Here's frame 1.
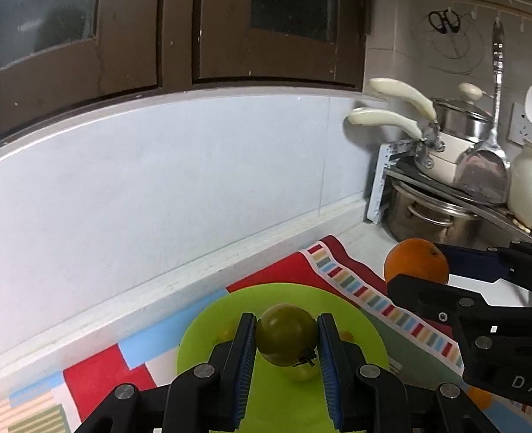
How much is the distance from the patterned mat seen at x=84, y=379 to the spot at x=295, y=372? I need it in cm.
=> 23.7 centimetres
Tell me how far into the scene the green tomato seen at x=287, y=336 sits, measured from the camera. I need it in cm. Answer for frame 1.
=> 9.9 centimetres
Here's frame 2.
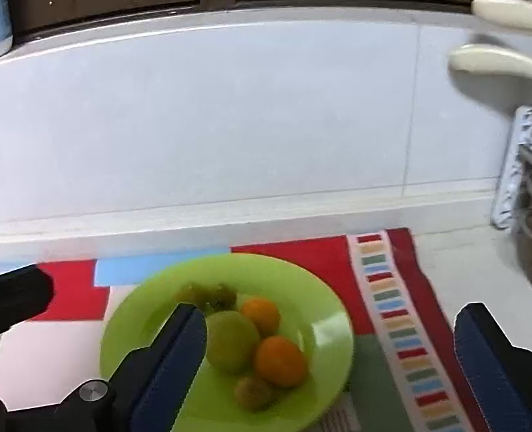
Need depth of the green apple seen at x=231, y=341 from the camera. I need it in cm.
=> 30.6 centimetres
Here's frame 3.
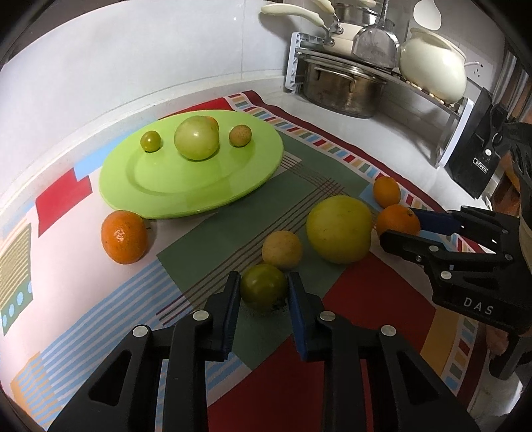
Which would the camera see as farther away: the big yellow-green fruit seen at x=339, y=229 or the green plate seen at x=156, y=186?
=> the green plate
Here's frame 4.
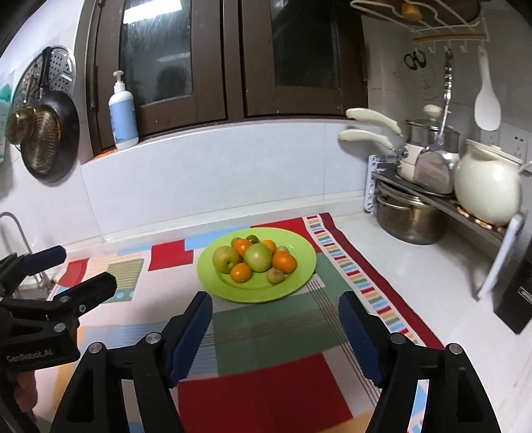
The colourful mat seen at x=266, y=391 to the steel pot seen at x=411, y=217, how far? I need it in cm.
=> 43.1 centimetres
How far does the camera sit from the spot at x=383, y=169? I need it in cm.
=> 50.5 centimetres
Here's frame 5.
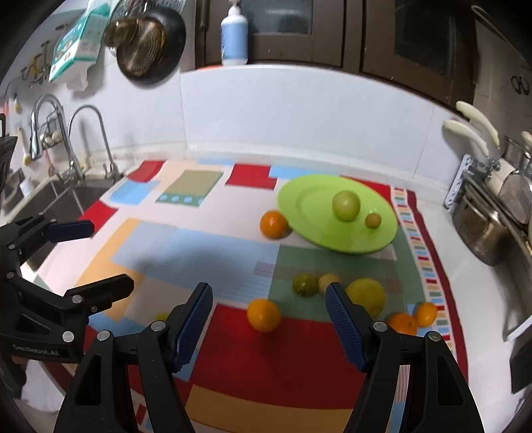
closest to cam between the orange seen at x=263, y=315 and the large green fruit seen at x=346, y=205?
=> the orange
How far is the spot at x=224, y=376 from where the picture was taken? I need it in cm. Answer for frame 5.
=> 16.0 centimetres
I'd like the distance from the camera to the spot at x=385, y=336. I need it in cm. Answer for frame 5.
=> 6.4 centimetres
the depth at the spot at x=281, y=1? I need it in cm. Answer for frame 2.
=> 38.9 centimetres
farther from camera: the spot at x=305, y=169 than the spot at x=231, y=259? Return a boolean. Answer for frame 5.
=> true
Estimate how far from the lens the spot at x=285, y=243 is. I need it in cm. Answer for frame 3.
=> 13.2 centimetres
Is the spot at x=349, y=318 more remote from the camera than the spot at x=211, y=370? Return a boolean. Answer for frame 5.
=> false
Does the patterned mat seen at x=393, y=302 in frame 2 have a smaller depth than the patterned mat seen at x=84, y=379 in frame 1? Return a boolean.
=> false
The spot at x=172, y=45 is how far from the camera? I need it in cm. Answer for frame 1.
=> 25.8 centimetres
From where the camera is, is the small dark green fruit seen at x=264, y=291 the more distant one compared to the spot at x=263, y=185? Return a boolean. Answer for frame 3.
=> false
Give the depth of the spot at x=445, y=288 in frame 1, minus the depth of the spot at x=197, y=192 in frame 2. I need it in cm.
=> -33.5 centimetres
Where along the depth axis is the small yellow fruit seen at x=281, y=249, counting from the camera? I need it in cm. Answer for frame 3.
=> 13.1 centimetres
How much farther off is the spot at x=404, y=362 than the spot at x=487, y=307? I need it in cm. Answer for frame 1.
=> 16.4 centimetres
